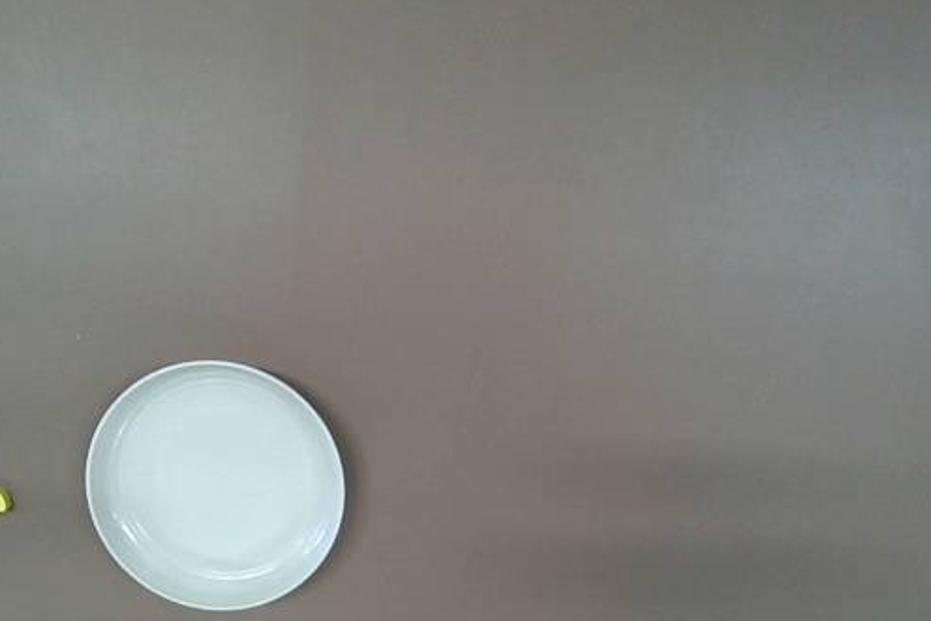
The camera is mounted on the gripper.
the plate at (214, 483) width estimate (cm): 20
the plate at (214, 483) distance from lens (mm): 577
